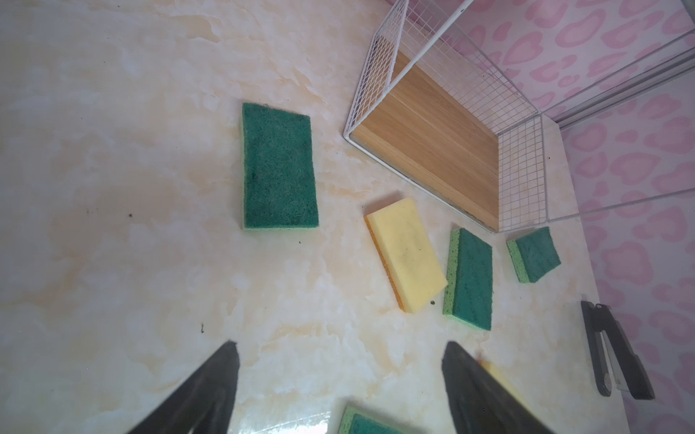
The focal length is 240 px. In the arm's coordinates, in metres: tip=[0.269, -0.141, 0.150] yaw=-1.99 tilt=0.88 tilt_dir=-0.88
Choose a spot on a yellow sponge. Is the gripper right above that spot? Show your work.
Yellow sponge: at (396, 228)
Spot straight below the gripper: (258, 325)
Offset right in the image ≈ 0.144 m
Offset up in the image ≈ 0.094 m
Image right, in the arm's axes = (cos(yaw), sin(yaw)) = (cos(-1.99), sin(-1.99)) = (-0.407, -0.913)
Image up, in the arm's axes = (-sin(yaw), cos(yaw)) = (0.913, -0.407)
Move = offset right · image right + offset up · image up = 0.144 · (-0.407, -0.913) + 0.094 · (0.913, -0.407) = (0.027, -0.170) m
Goal = tip + move = (0.269, -0.141) + (0.027, -0.170) = (0.296, -0.311) m
Length of the move = √(0.027² + (-0.170)²) = 0.172 m
Lined up (within 0.02 m)? 0.172 ≥ 0.02, so no
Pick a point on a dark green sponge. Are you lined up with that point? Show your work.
Dark green sponge: at (469, 270)
Spot straight below the gripper: (258, 325)
Offset right in the image ≈ 0.269 m
Offset up in the image ≈ 0.053 m
Image right, in the arm's axes = (cos(yaw), sin(yaw)) = (cos(-1.99), sin(-1.99)) = (-0.407, -0.913)
Image up, in the arm's axes = (-sin(yaw), cos(yaw)) = (0.913, -0.407)
Move = offset right · image right + offset up · image up = 0.269 · (-0.407, -0.913) + 0.053 · (0.913, -0.407) = (-0.061, -0.267) m
Goal = tip + move = (0.269, -0.141) + (-0.061, -0.267) = (0.208, -0.408) m
Length of the move = √((-0.061)² + (-0.267)²) = 0.274 m
Lined up (within 0.02 m)? 0.274 ≥ 0.02, so no
